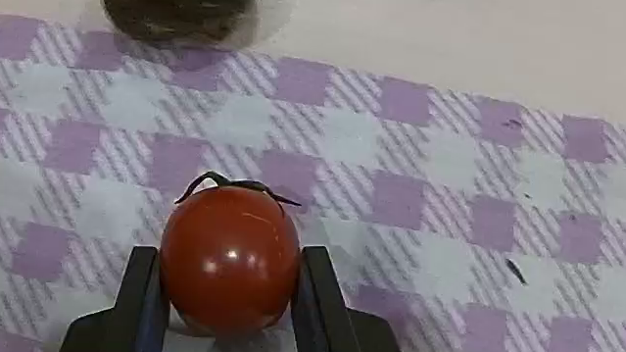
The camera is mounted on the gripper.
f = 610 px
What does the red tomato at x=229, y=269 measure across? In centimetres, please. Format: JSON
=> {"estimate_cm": 2.6}
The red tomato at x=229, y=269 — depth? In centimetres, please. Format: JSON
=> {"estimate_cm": 10.7}
